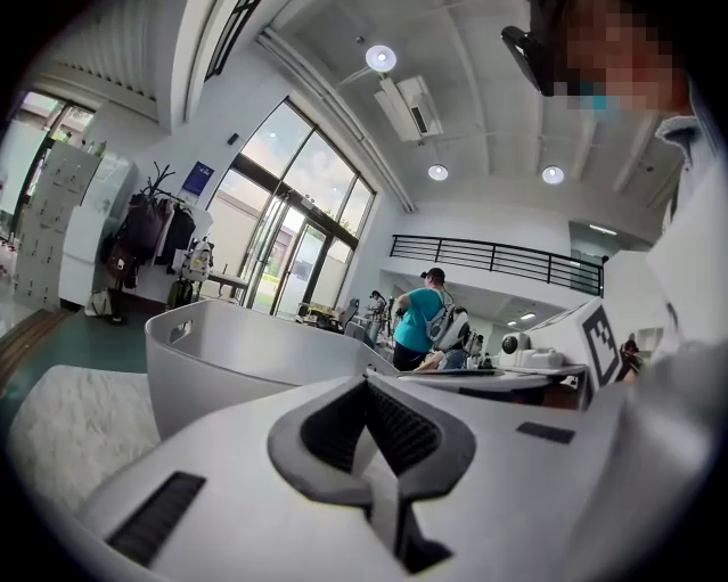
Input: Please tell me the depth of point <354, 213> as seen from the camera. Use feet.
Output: 15.3 feet, roughly.
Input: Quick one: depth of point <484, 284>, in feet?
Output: It's about 12.7 feet away.
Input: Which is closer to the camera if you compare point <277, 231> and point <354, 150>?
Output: Point <277, 231>, by the look of it.
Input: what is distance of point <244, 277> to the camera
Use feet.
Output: Maybe 8.9 feet.
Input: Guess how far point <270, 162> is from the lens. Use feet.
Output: Roughly 8.3 feet from the viewpoint.
